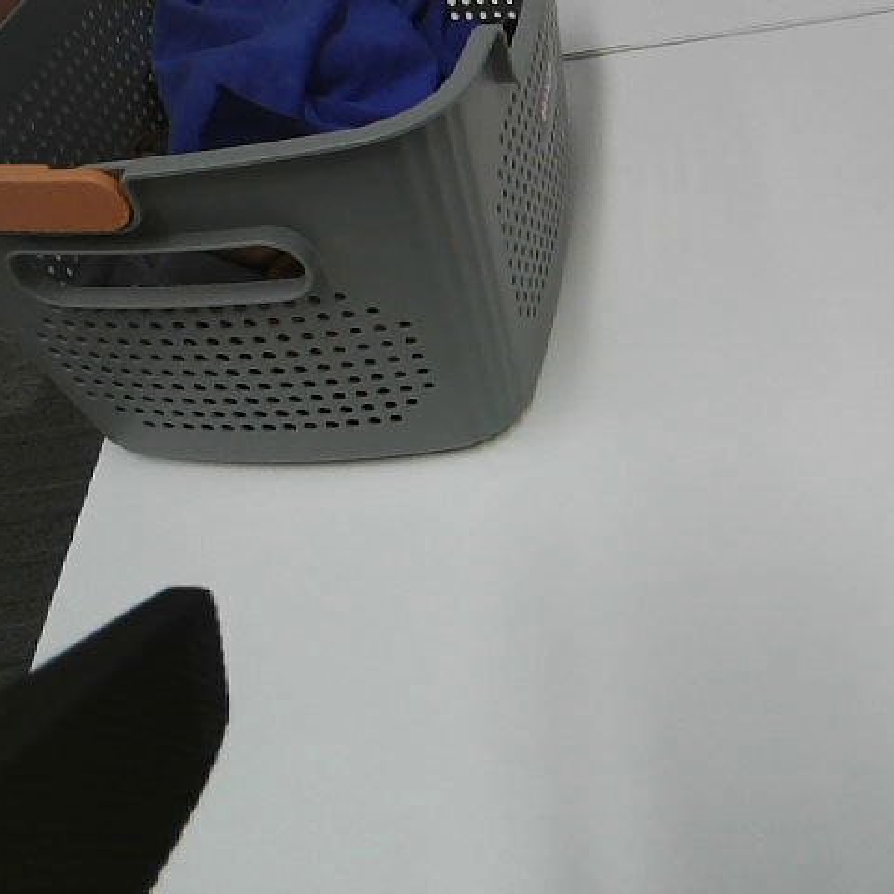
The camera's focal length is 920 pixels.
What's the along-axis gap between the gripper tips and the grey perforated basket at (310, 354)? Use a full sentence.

Depth-wise, along the approach, the grey perforated basket at (310, 354) lies in front of the fingers by 27.9 cm.

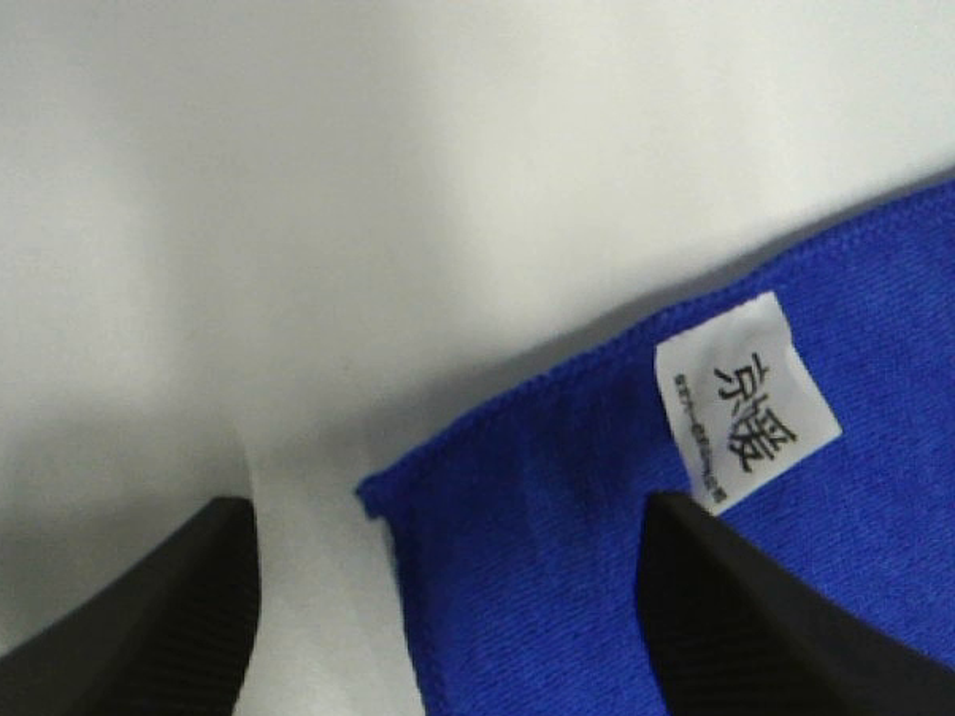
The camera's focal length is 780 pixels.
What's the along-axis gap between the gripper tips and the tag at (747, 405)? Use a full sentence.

Depth-wise, along the approach, the tag at (747, 405) lies in front of the fingers by 2.0 cm.

